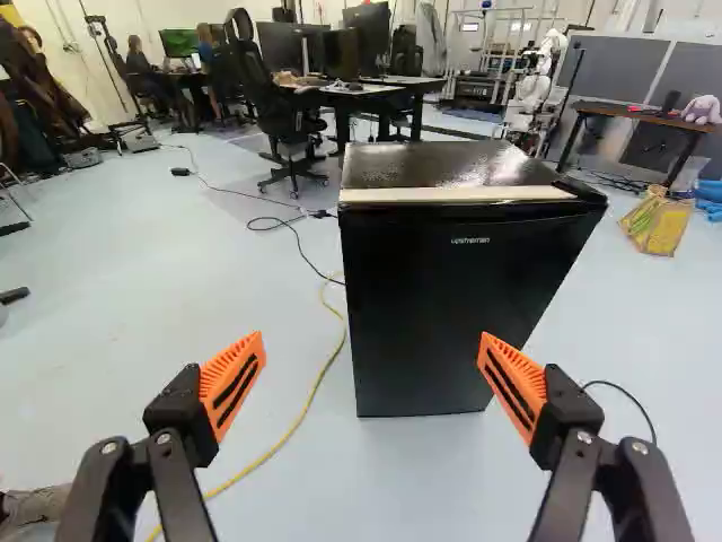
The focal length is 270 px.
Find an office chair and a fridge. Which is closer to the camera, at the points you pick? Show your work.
Office chair: at (282, 102), depth ≈ 177.7 cm
Fridge: at (451, 311), depth ≈ 59.7 cm
Comparison: 59.7 < 177.7
Closer to the camera: fridge
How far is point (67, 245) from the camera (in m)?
1.83
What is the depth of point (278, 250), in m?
1.73
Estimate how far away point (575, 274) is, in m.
1.55
